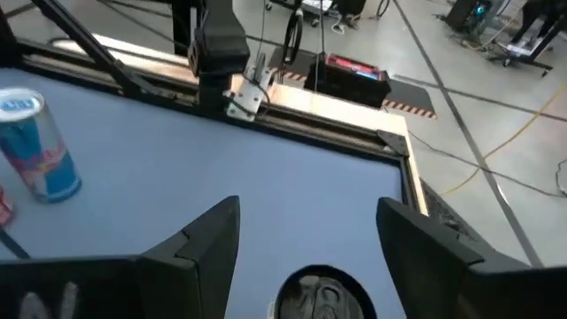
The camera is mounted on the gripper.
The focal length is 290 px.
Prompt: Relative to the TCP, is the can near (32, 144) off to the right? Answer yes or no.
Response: no

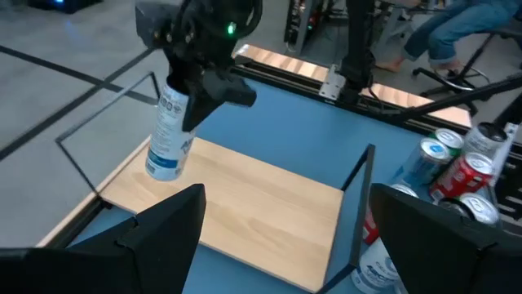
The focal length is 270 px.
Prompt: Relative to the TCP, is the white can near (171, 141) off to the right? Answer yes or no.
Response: no

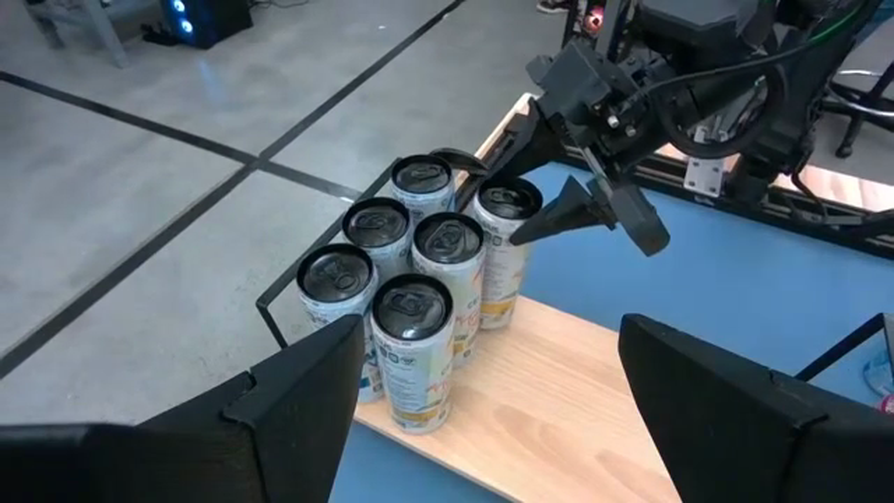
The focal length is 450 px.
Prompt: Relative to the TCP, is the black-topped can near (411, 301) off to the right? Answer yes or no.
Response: no

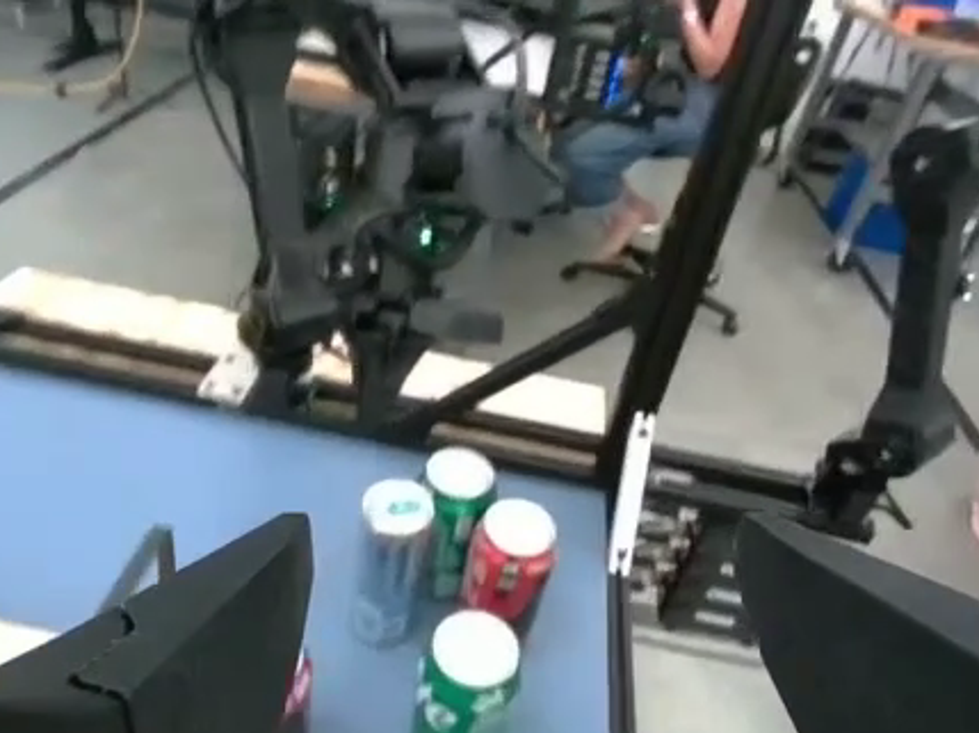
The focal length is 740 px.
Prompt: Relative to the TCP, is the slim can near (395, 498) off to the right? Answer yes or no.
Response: no

